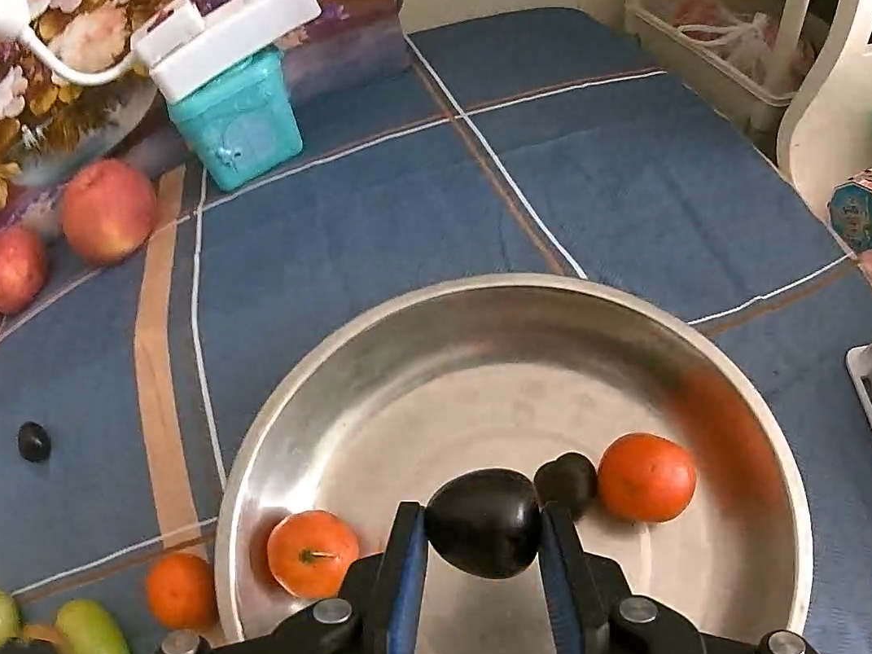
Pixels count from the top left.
Query: The dark fruit seen at [481, 521] width, in cm? Return JSON.
Result: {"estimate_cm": 2.7}
Query: Give an estimate of the distance between the dark fruit seen at [481, 521] and the steel bowl seen at [513, 370]. Report lengths in cm. Return JSON.
Result: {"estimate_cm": 12.8}
Query: Is the teal box seen at [237, 120] or is the dark fruit seen at [481, 521] the farther one from the camera? Return JSON.
Result: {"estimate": "teal box"}
